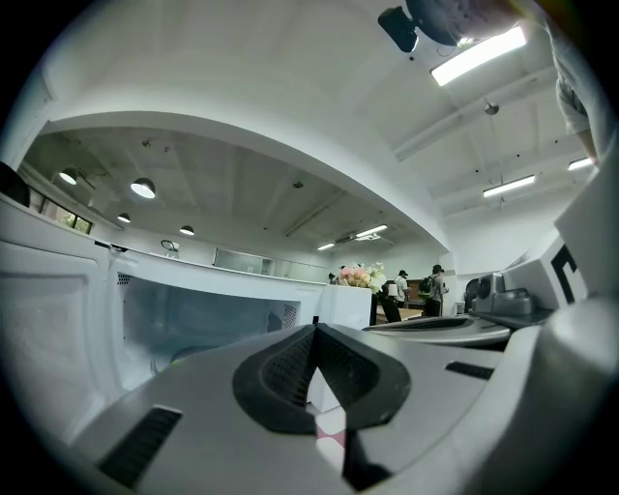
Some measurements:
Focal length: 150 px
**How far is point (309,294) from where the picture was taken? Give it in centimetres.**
24.5 centimetres

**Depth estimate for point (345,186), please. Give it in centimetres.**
159.5 centimetres

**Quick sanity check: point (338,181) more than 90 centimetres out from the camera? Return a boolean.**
true

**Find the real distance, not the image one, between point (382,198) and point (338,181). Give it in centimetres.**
67.4 centimetres

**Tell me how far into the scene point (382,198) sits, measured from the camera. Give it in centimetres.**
174.7 centimetres

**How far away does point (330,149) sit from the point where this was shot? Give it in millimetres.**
1400 millimetres

